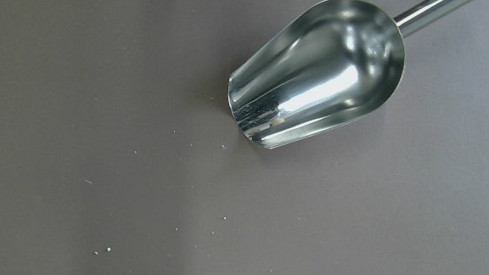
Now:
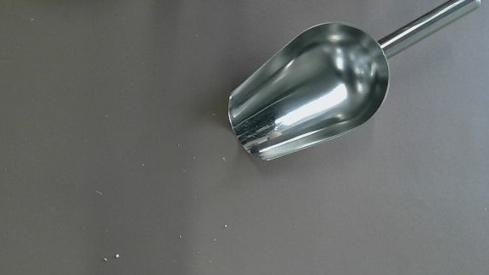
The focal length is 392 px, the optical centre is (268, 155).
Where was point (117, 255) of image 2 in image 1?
[109, 249]
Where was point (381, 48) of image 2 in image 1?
[397, 26]
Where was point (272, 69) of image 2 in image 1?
[276, 48]
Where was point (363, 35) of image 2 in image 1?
[377, 11]
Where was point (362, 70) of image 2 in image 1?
[374, 51]
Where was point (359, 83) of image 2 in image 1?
[371, 65]
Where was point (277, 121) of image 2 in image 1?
[280, 107]
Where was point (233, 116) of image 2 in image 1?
[233, 100]
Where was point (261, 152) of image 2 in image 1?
[263, 140]
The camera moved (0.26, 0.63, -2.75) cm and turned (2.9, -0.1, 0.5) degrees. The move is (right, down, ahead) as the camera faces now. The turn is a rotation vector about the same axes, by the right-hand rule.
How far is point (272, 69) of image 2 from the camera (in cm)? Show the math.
In image 1: (276, 48)
Lens distortion: small
Without the rotation = (276, 48) rotated by (-2.9, 0.1, -0.5) degrees = (276, 69)
Shift in x = 276 - 272 = 4 px, too small to triangulate
Depth: about 35.1 cm
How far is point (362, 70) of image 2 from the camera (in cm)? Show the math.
In image 1: (374, 51)
Lens distortion: small
Without the rotation = (374, 51) rotated by (-2.9, 0.1, -0.5) degrees = (373, 71)
Shift in x = 373 - 362 = 11 px
Pixels from centre = 373 - 268 = 105 px
Depth = (focal length * move right - pixels from centre * move ahead) / shift = (392 * 0.26 - 105 * (-2.75)) / 11 = (101.92 - (-288.75)) / 11 = 390.67 / 11 = 35.5 cm
